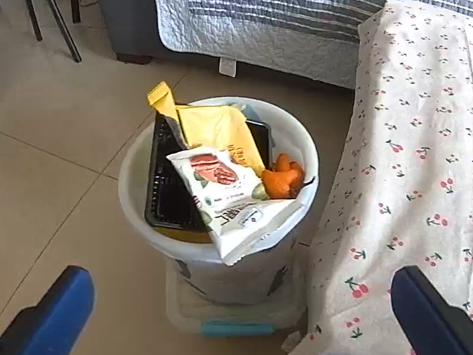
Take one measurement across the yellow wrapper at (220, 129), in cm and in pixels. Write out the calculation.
Physical size ~ 7.5 cm
Edge pixels: (177, 111), (255, 145)
Size in pixels = sqrt((255 - 177)**2 + (145 - 111)**2) = 85 px
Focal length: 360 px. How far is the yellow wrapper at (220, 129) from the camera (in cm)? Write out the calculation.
Depth = focal length * physical size / size in pixels = 360 * 7.5 / 85 = 31.8 cm
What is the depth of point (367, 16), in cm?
60.2
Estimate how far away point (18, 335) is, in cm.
6.7
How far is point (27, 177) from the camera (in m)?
0.746
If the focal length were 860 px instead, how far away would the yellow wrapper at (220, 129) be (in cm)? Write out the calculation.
Depth = focal length * physical size / size in pixels = 860 * 7.5 / 85 = 75.9 cm
